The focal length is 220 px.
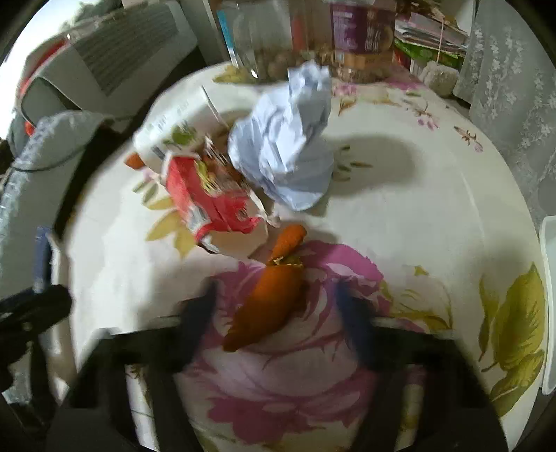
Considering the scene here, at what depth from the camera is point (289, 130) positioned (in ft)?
0.37

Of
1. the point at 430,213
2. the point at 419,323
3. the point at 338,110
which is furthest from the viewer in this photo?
the point at 338,110

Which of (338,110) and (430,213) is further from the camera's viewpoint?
(338,110)

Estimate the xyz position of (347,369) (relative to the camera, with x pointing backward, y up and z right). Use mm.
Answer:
(-102, -84, 41)

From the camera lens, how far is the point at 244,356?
115mm

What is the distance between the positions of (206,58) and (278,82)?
3.035 feet

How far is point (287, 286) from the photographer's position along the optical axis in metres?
0.12

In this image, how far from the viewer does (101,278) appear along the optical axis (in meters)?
0.16

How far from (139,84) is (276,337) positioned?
0.70 meters

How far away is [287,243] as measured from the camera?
0.403ft

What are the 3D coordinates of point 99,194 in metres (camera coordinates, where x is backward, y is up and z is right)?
(-0.219, 0.044, -0.245)

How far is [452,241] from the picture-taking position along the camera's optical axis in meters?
0.12

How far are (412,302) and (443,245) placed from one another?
1.98 inches

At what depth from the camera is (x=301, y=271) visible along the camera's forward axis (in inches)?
4.90

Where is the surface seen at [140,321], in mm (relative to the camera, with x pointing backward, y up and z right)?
(-133, -75, -109)

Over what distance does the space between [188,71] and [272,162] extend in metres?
0.89

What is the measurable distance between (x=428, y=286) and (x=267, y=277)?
106 mm

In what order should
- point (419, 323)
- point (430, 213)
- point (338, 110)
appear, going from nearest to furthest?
1. point (419, 323)
2. point (430, 213)
3. point (338, 110)

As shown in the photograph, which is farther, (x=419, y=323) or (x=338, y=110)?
(x=338, y=110)

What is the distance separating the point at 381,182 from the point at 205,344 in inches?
6.88

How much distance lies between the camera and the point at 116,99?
367 mm

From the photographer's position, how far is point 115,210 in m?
0.19

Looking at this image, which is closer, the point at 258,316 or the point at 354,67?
the point at 258,316
